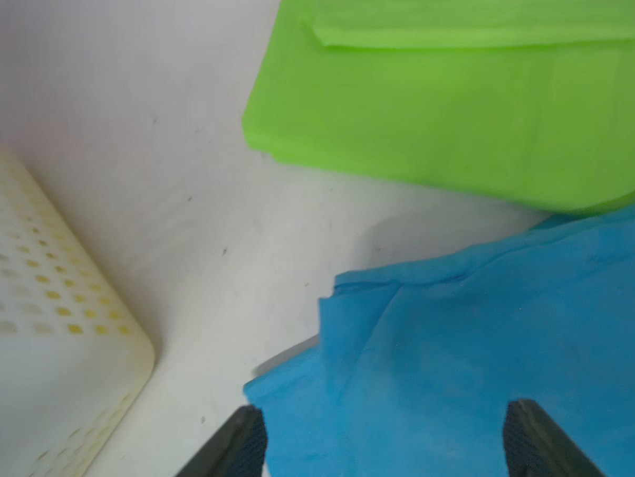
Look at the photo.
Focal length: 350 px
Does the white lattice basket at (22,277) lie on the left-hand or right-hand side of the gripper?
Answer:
From what I can see, left.
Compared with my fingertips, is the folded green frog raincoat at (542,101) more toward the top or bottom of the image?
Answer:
The folded green frog raincoat at (542,101) is nearer the top of the image than the fingertips.
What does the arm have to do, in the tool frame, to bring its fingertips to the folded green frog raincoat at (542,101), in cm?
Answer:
The gripper should go 7.1 centimetres to the right, 6.0 centimetres up and 8.1 centimetres forward.
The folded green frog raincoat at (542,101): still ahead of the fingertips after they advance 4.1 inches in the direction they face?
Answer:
no
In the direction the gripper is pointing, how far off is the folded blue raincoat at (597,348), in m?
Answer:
Approximately 0.031 metres.
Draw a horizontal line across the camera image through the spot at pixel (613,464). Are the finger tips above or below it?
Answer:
The finger tips appear above the spot at pixel (613,464) in the camera image.
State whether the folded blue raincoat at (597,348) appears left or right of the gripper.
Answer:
Pretty sure it's right.
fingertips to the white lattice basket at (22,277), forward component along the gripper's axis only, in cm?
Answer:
That'd be 6.7 centimetres.
